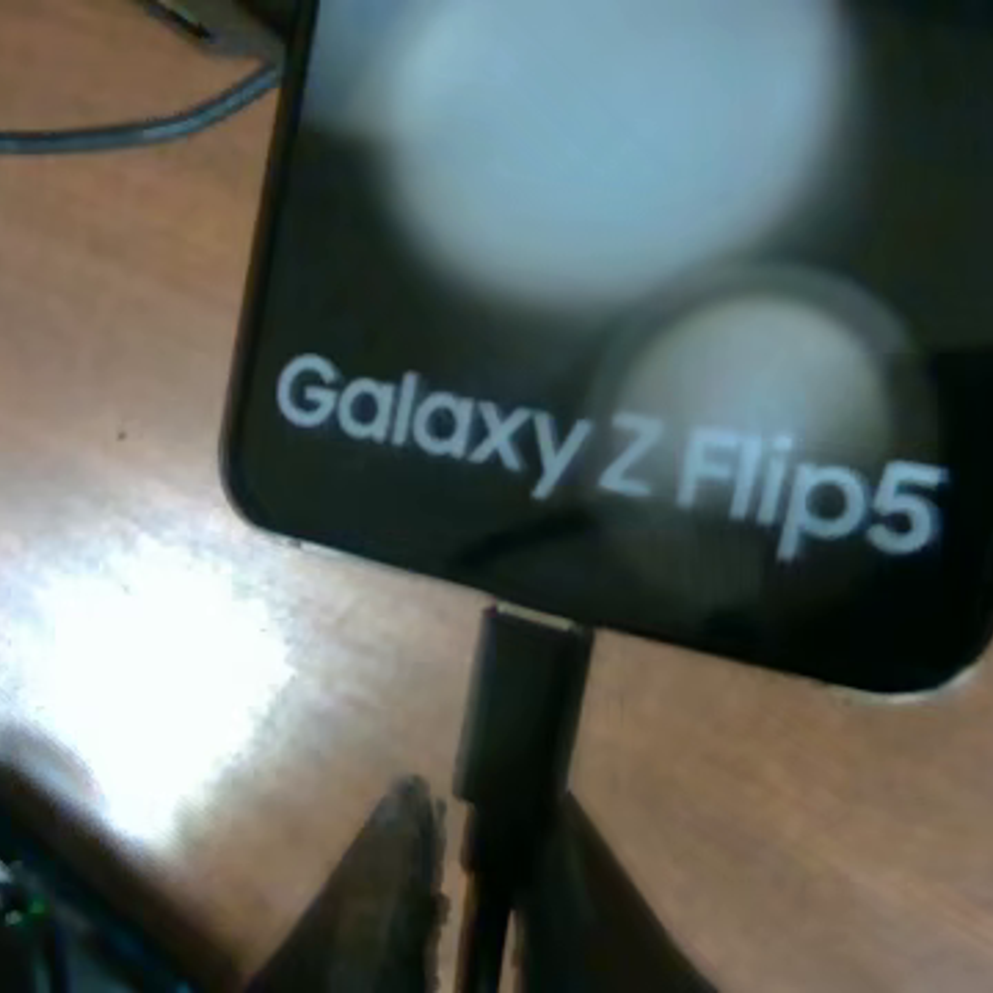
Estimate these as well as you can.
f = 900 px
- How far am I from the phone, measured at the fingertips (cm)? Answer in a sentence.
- The phone lies roughly 6.1 centimetres from the fingertips.
